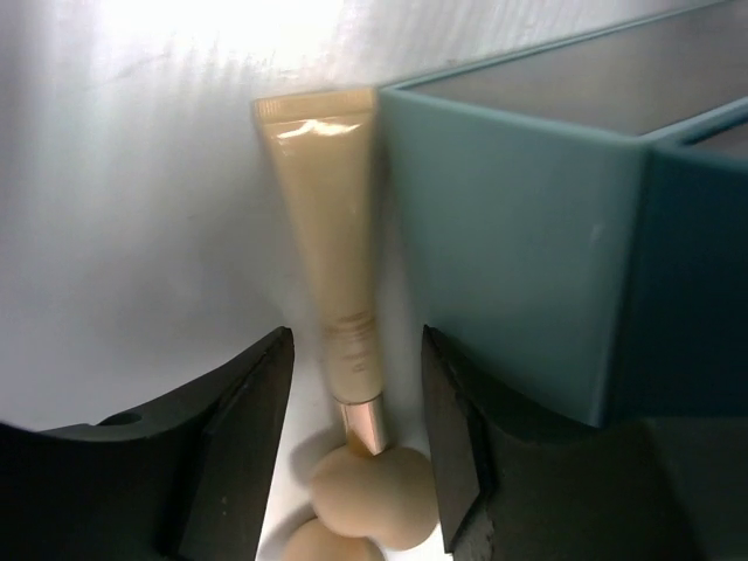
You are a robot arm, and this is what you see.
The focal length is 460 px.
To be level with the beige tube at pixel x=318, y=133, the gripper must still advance 1 inch.
